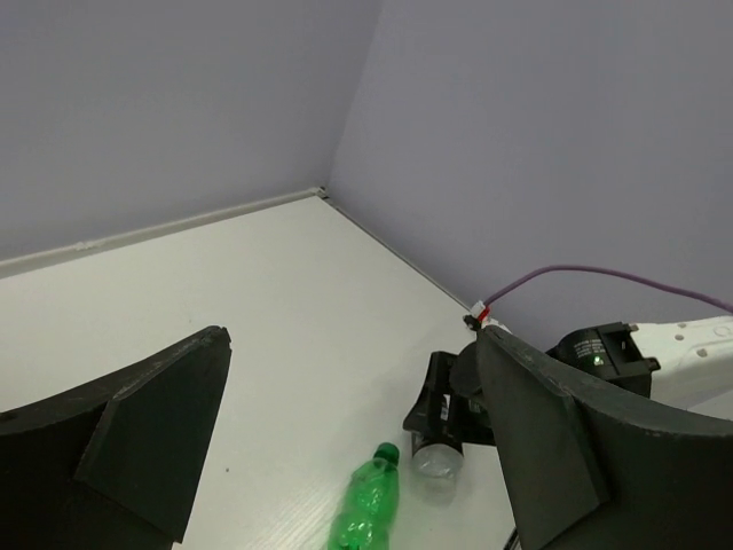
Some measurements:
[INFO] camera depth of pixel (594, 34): 649 mm
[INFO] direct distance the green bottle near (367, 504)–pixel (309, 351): 257 mm
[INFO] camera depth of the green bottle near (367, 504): 468 mm
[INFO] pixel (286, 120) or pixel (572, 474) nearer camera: pixel (572, 474)
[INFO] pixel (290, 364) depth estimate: 642 mm
